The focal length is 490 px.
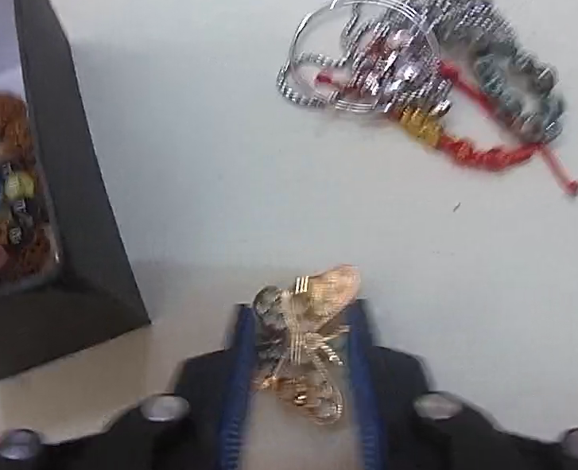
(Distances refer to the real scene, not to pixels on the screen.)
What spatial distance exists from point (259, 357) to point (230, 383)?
35mm

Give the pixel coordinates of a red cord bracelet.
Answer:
(476,155)

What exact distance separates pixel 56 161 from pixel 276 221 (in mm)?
66

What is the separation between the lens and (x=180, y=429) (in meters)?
0.078

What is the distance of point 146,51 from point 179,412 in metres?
0.129

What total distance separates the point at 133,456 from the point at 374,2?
6.51 inches

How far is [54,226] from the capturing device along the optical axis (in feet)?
0.260

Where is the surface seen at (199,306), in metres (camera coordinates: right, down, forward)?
(-0.025, 0.020, 0.132)

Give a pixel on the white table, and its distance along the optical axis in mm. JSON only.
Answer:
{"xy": [221, 43], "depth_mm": 162}

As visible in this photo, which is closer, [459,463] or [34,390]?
[459,463]

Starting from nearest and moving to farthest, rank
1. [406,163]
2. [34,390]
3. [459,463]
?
[459,463]
[34,390]
[406,163]

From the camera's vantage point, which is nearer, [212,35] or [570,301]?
[570,301]

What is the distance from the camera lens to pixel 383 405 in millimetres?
85

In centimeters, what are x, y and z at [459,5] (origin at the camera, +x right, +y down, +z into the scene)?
(6.5, -8.6, 16.2)

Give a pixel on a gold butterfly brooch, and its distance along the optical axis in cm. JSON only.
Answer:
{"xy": [305, 329], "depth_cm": 12.7}

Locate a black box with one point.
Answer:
(71, 140)

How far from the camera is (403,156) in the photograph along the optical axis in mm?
147

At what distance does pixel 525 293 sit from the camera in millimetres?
132

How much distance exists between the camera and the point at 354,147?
0.148 metres

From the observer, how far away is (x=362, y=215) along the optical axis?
0.461 feet

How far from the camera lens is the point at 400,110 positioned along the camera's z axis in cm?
15.0
